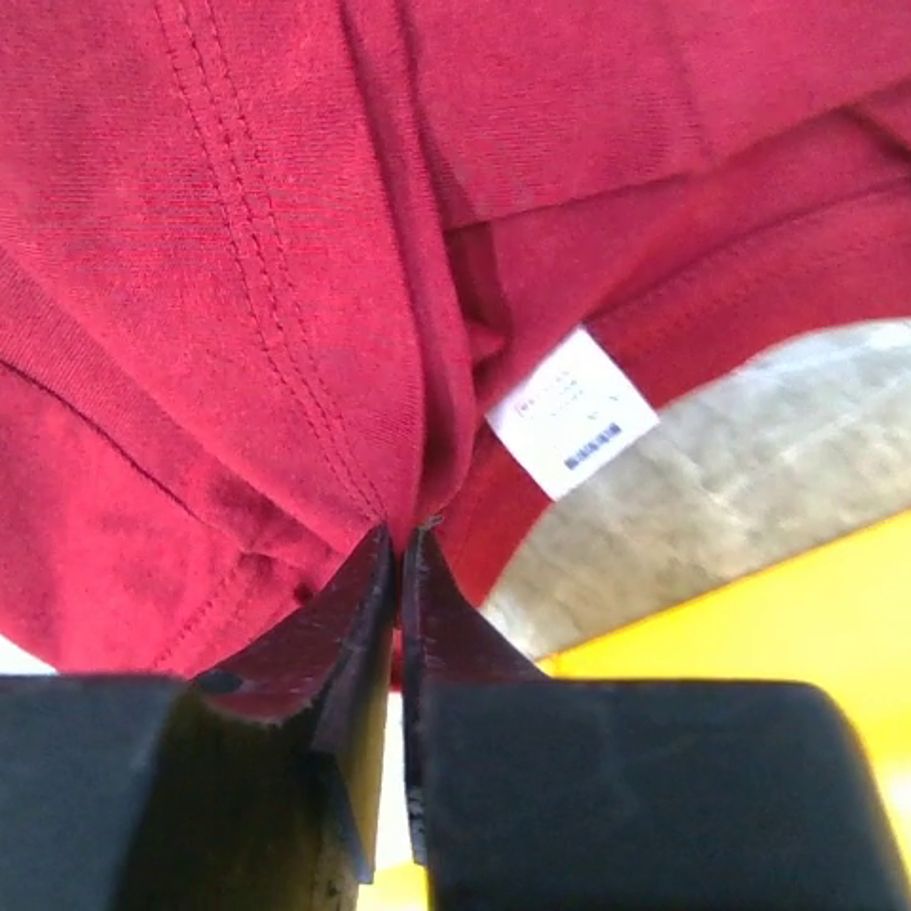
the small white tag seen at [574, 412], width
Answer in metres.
Approximately 0.026 m
